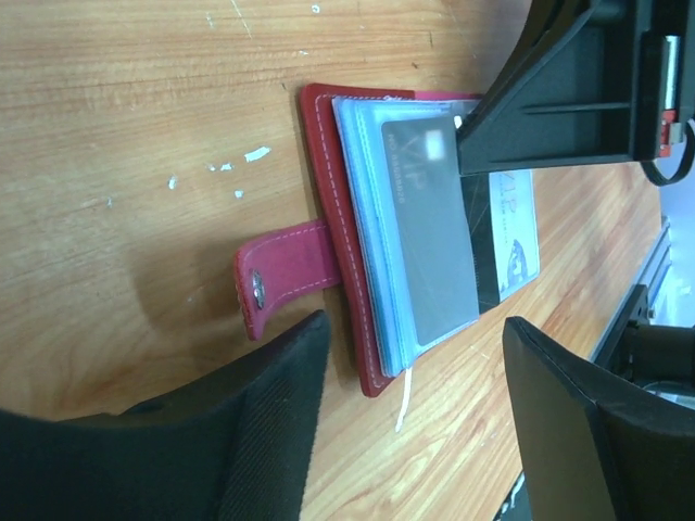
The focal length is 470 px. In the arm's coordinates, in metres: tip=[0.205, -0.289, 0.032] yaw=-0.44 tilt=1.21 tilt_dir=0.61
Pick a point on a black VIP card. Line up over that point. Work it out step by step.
Black VIP card: pixel (420, 141)
Going straight down, the gripper lands at: (379, 321)
Error right in the picture ≈ 0.017 m
Error up in the picture ≈ 0.065 m
Picture right, in the arm's axes = (cos(yaw), sin(yaw)) = (cos(-0.44), sin(-0.44)) = (0.905, -0.426)
Picture up, in the arm's axes = (-sin(yaw), cos(yaw)) = (0.426, 0.905)
Move = error right × picture right + error up × picture up = 0.017 × (0.905, -0.426) + 0.065 × (0.426, 0.905) = (0.043, 0.052) m
Target = tip + move = (0.205, -0.289) + (0.043, 0.052) = (0.248, -0.237) m
Distance to move = √(0.043² + 0.052²) = 0.067 m
Lined up to begin with (within 0.02 m)? 0.067 ≥ 0.02, so no
